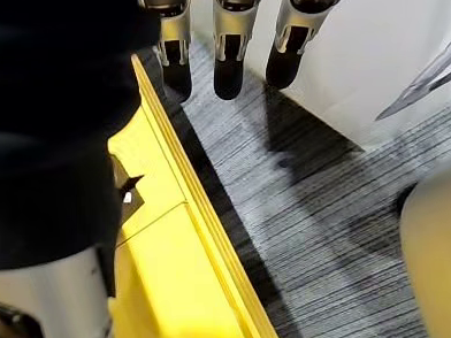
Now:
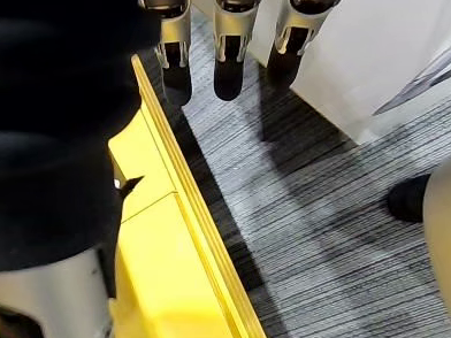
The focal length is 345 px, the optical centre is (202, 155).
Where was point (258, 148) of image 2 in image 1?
[266, 158]
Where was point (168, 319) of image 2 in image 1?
[186, 334]
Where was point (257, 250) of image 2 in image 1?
[269, 258]
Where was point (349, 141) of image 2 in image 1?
[355, 148]
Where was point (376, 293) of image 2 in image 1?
[392, 299]
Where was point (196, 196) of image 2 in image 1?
[206, 205]
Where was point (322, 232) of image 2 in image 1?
[334, 239]
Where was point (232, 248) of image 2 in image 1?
[245, 258]
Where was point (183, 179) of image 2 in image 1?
[192, 189]
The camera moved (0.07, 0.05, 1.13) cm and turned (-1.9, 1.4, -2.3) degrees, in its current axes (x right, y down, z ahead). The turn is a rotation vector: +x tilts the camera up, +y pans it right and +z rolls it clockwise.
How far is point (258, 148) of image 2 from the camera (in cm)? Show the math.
Same point in image 1: (266, 158)
Lens distortion: small
Without the rotation = (266, 158) rotated by (1.9, -1.4, 2.3) degrees = (257, 149)
Shift in x = 257 - 258 = -1 px, too small to triangulate
Depth by eye: about 62.3 cm
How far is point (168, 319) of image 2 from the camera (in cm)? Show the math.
Same point in image 1: (186, 334)
Lens distortion: small
Without the rotation = (186, 334) rotated by (1.9, -1.4, 2.3) degrees = (171, 319)
Shift in x = 171 - 168 = 3 px, too small to triangulate
Depth by eye: about 47.1 cm
